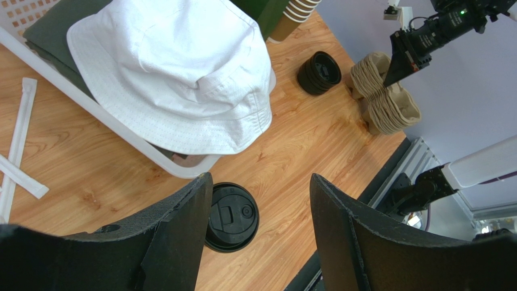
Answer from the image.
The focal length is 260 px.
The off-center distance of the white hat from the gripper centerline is 10.0 cm left.
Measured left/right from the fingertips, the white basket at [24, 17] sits 32.7 cm left.
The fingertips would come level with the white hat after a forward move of 17.6 cm.
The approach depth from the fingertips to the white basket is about 28.0 cm.
